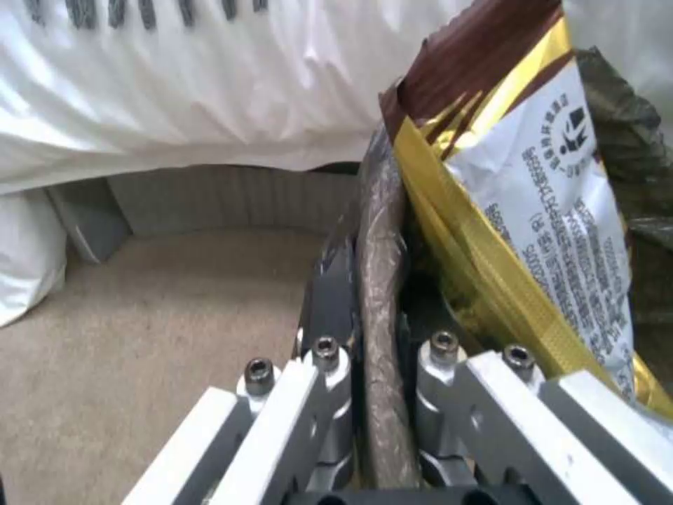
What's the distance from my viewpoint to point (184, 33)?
approx. 17 inches
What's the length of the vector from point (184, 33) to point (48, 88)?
approx. 9 inches
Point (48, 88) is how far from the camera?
approx. 19 inches
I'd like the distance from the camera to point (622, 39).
approx. 14 inches
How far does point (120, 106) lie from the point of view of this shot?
approx. 19 inches
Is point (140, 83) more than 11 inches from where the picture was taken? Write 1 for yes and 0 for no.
1
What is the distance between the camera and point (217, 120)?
approx. 19 inches
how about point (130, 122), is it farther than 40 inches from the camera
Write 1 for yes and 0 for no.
0
